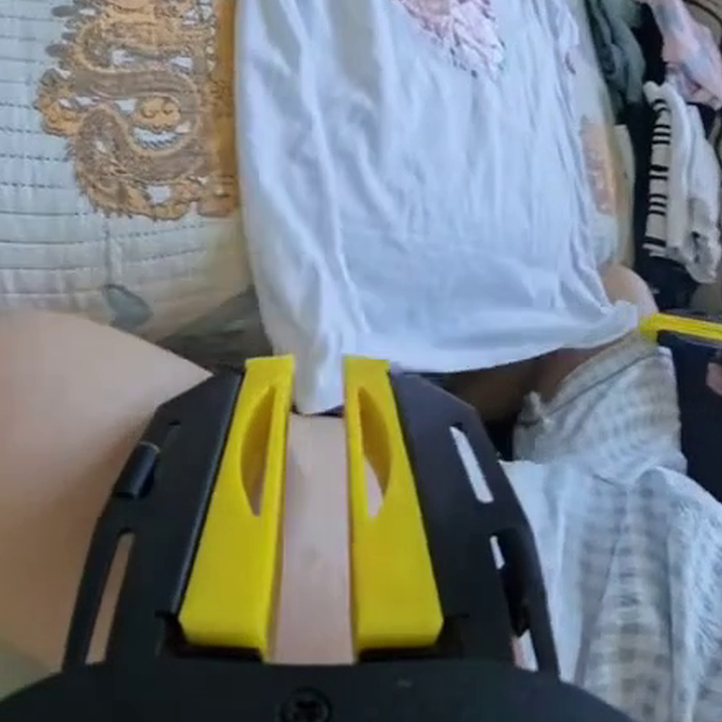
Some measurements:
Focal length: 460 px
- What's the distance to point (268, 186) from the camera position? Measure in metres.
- 0.277 metres
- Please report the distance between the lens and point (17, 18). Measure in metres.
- 0.167 metres
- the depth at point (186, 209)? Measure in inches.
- 9.9 inches
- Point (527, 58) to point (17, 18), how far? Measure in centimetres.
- 60.5 centimetres
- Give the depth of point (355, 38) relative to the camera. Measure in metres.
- 0.327 metres
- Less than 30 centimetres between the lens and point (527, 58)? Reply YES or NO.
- NO
